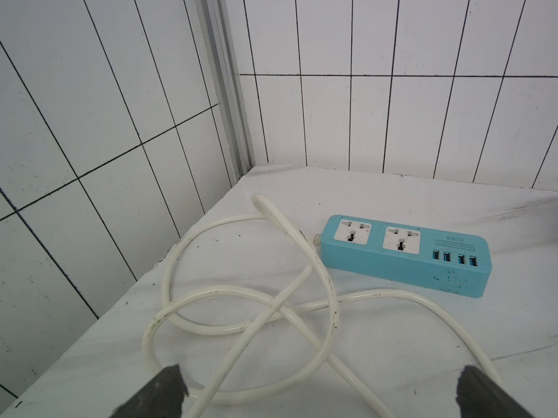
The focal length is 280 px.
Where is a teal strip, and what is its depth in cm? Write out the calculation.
Position in the image: (405, 255)
Edges: (400, 282), (410, 225)
Size in the image = √((410 − 400)² + (282 − 225)²) = 58 px
Actual size ≈ 5.5 cm
Depth = focal length × actual size ÷ size in the image = 280 × 5.5 ÷ 58 = 26.6 cm
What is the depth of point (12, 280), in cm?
23.4
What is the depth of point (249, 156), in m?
0.49
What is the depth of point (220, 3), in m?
0.38
